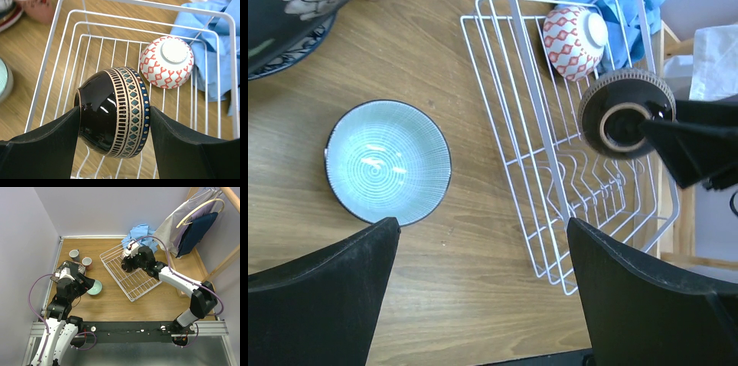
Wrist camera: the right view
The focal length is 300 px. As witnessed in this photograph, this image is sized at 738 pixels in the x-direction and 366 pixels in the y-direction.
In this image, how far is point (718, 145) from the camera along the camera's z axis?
27.2 centimetres

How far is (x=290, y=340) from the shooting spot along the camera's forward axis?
7.2 centimetres

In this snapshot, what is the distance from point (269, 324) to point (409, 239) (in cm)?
26.9

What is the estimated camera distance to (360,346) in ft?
0.36

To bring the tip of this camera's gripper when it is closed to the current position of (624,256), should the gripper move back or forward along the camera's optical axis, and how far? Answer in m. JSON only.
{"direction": "back", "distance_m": 0.056}

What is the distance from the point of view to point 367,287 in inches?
4.50

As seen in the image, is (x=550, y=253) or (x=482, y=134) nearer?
(x=482, y=134)

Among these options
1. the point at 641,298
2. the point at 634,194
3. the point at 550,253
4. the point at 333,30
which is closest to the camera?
the point at 641,298

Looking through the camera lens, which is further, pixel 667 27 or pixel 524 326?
pixel 667 27

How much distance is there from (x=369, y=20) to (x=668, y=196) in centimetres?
73.9

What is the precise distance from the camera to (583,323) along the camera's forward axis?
0.53 meters

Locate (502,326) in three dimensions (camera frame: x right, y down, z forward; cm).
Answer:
(1.0, 19.3, 41.0)

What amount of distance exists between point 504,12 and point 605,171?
1.112 ft

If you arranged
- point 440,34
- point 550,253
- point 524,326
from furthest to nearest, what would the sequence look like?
point 550,253, point 524,326, point 440,34

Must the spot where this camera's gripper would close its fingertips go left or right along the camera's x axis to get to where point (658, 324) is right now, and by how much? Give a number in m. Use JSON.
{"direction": "right", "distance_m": 0.044}

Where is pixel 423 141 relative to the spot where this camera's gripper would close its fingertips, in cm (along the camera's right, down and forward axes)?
(-6.6, -6.5, 15.1)

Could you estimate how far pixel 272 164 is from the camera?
0.828 ft

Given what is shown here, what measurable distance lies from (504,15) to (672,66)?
449 millimetres

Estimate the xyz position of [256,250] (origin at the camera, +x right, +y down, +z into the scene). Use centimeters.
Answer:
(-19.6, 5.3, 24.4)

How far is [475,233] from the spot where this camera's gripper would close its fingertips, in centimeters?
24.1

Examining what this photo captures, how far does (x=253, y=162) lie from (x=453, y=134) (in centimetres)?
19.8

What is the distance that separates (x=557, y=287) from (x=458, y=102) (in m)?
0.33

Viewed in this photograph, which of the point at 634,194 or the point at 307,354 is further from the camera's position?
the point at 634,194

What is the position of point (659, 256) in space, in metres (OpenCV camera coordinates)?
(0.374, 0.159, 0.675)

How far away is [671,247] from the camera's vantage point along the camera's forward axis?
0.78 m

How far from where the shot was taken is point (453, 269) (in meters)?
0.36

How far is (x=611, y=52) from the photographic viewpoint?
1.703ft
